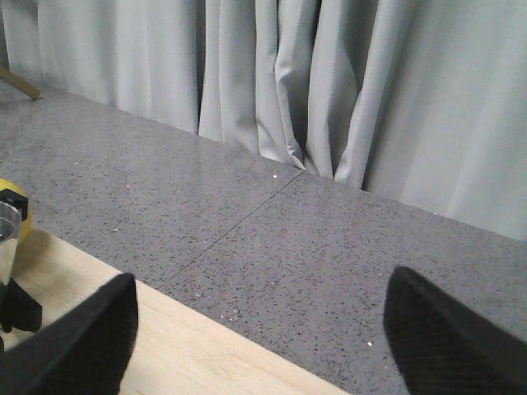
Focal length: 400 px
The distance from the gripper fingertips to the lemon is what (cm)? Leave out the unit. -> 28.9
